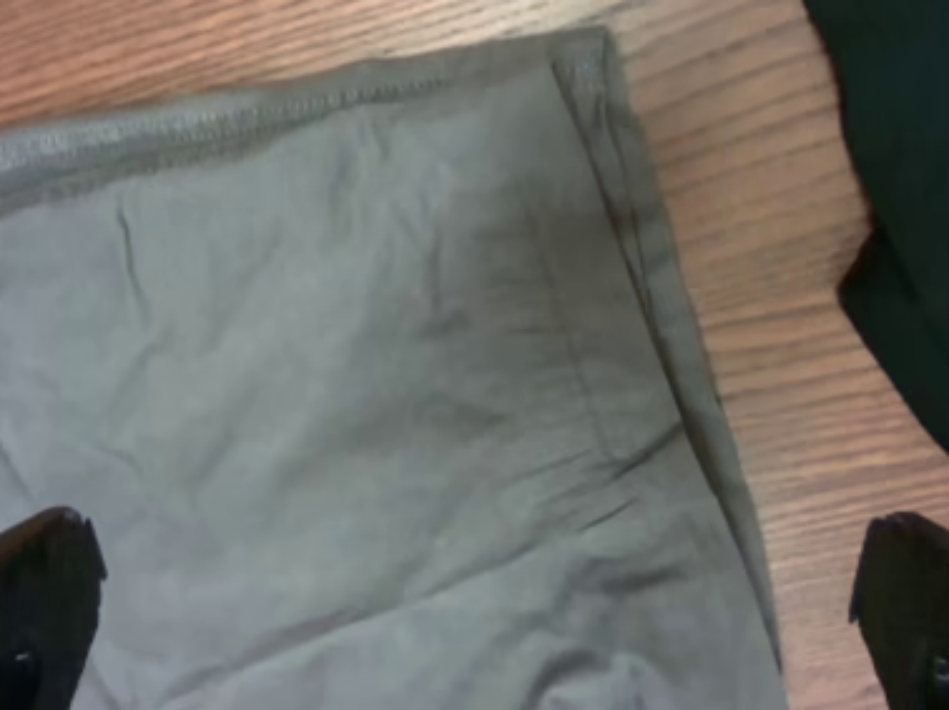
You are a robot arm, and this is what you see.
* **the grey cloth located at (274, 319) L-R distance from jaws (cm; count left as positive):** 8.1
